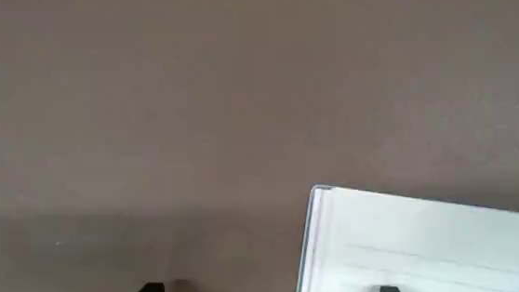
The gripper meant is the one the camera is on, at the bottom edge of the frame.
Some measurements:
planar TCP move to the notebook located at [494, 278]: right: 0.087 meters, up: 0.011 meters
